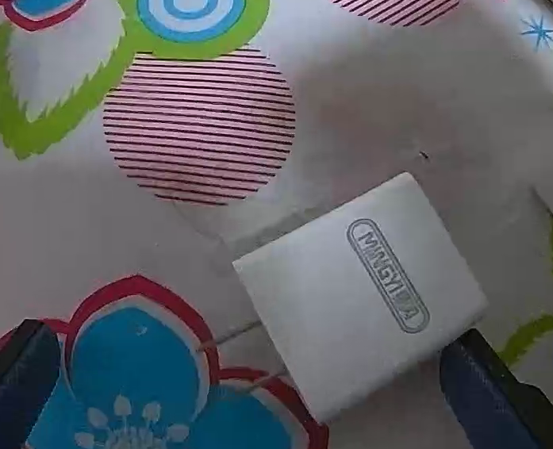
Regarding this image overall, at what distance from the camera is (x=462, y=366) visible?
102mm

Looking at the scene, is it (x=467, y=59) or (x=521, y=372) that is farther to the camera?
(x=467, y=59)

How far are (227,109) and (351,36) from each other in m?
0.047

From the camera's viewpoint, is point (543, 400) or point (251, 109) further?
point (251, 109)

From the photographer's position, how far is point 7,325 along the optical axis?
0.119 m

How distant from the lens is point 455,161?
0.134 meters

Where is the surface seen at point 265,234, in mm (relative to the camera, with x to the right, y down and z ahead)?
(-3, 3, 128)

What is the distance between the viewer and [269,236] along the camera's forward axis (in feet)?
0.418

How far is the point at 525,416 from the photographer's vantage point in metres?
0.077

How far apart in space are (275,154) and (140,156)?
0.038m

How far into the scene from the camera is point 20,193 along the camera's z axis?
12.9cm

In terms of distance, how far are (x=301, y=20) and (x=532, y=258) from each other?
10.1 centimetres

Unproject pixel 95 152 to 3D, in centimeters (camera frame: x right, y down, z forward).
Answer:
(-5.2, -2.0, 13.3)

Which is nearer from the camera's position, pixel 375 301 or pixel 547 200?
pixel 375 301

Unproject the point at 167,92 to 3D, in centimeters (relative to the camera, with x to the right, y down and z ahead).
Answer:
(-3.2, -3.9, 13.8)

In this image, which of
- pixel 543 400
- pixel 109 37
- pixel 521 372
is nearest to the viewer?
pixel 543 400

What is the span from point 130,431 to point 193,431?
16 millimetres

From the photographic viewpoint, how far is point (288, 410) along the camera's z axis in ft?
0.380

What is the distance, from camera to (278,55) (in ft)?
0.464

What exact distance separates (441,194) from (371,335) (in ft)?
0.173

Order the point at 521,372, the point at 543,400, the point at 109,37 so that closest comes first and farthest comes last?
the point at 543,400, the point at 521,372, the point at 109,37

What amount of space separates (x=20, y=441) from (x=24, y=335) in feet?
0.082

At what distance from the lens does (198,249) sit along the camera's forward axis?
0.126m
